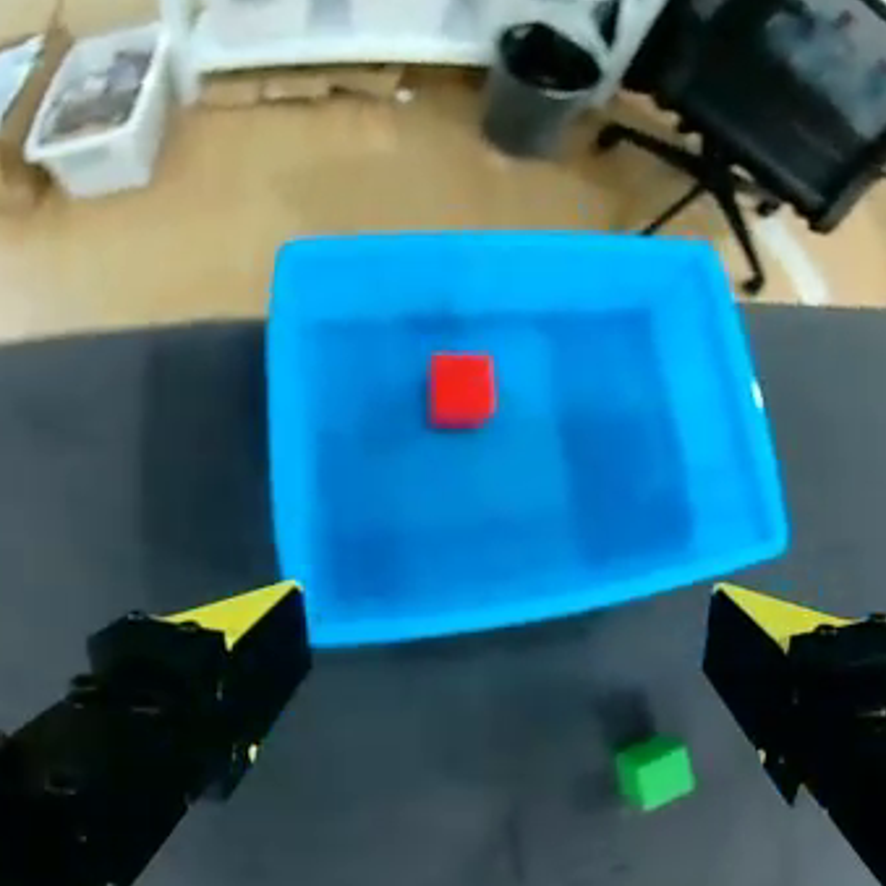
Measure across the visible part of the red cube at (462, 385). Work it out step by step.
True size ≈ 3.5 cm
Opposite edges: (462, 354), (462, 427)
Apparent size = 427 - 354 = 73 px
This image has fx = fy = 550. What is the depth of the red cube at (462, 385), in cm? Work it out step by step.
Depth = focal length * true size / apparent size = 550 * 3.5 / 73 = 26.4 cm
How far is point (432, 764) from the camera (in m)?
0.232
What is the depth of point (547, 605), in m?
0.204
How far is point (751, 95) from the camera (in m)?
0.880
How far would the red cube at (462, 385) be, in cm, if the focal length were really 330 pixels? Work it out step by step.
Depth = focal length * true size / apparent size = 330 * 3.5 / 73 = 15.8 cm
